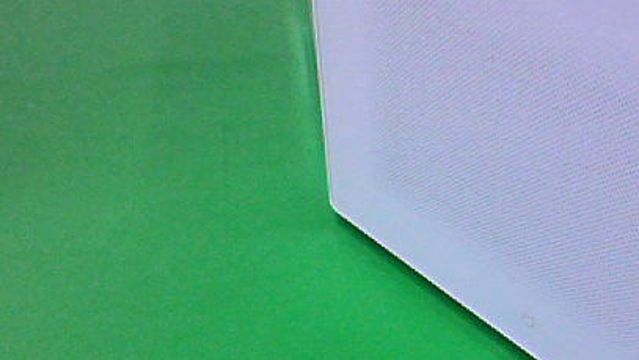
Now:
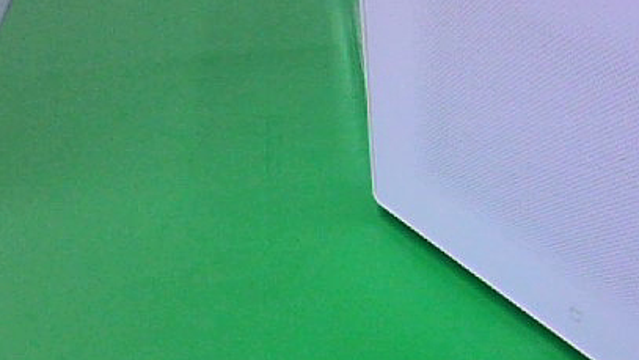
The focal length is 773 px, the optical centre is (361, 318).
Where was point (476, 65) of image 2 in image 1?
[431, 76]
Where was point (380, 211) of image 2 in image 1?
[338, 219]
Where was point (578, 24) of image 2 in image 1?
[529, 38]
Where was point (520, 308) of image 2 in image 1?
[476, 315]
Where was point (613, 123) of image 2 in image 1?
[563, 135]
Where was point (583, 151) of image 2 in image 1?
[535, 162]
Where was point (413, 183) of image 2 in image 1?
[371, 191]
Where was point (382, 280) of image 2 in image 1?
[340, 287]
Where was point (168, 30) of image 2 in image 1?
[123, 35]
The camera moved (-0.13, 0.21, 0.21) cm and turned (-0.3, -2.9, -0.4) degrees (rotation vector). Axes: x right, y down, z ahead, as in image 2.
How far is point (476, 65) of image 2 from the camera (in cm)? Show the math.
Match in image 1: (431, 76)
Lens distortion: small
With the camera's turn undone = (431, 76) rotated by (0.3, 2.9, 0.4) degrees = (473, 71)
Shift in y = 71 - 65 = 6 px, too small to triangulate
Depth by eye ≈ 40.1 cm
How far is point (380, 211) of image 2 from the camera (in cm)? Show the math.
Match in image 1: (338, 219)
Lens distortion: small
With the camera's turn undone = (338, 219) rotated by (0.3, 2.9, 0.4) degrees = (378, 215)
Shift in y = 215 - 211 = 4 px, too small to triangulate
Depth by eye ≈ 56.9 cm
